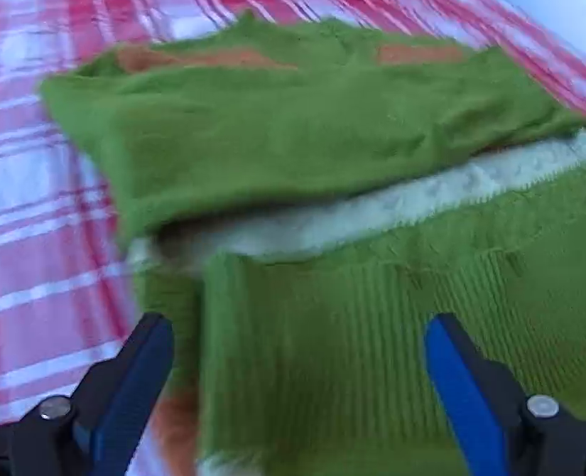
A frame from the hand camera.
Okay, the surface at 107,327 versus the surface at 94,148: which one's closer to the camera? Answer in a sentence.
The surface at 107,327 is closer to the camera.
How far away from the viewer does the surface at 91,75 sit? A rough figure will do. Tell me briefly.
Around 26 cm.
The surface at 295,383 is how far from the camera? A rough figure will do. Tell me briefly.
Maybe 15 cm.
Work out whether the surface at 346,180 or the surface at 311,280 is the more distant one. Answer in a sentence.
The surface at 346,180 is further away.
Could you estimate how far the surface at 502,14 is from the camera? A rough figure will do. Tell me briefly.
62 cm.
